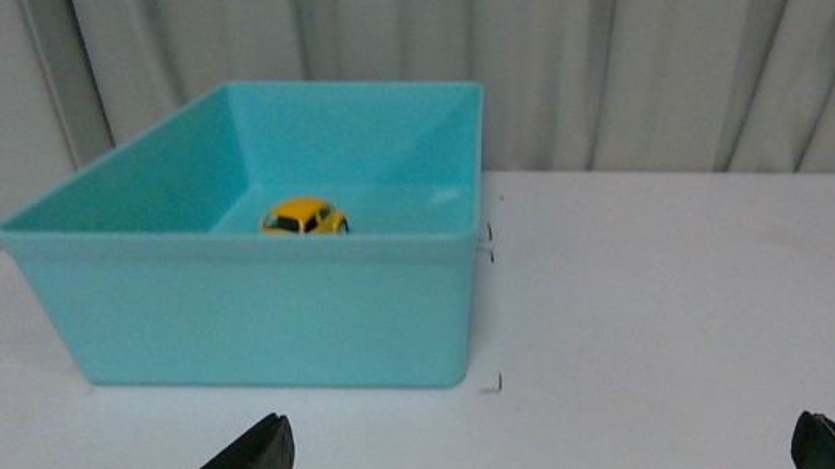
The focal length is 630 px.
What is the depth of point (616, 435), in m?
0.345
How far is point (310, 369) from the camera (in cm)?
36.3
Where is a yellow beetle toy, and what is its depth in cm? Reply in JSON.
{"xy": [305, 216], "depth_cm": 49.7}
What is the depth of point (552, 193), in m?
0.646
